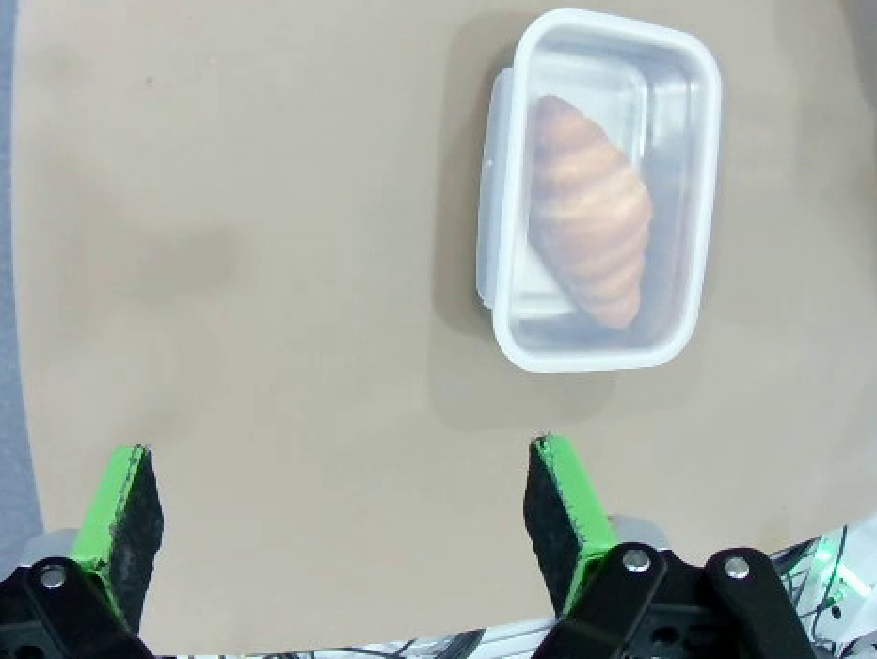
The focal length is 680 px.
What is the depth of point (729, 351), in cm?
46.6
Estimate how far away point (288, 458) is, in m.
0.408
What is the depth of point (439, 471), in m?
0.432
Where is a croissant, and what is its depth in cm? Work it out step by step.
Location: (593, 208)
Opposite edges: (590, 119), (590, 317)
Size in the image = 317 − 119 = 198 px
Real size ≈ 12.7 cm
Distance = focal length × real size / size in the image = 680 × 12.7 / 198 = 43.6 cm
